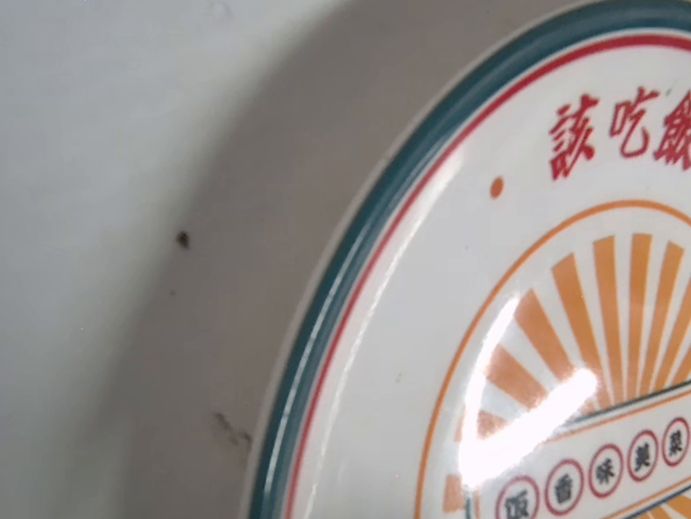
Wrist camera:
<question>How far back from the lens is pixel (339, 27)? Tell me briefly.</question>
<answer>Roughly 92 millimetres.</answer>
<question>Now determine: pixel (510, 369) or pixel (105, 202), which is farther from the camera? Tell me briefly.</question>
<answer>Looks like pixel (510, 369).</answer>
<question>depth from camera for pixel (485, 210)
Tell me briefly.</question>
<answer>Roughly 95 millimetres from the viewpoint.</answer>
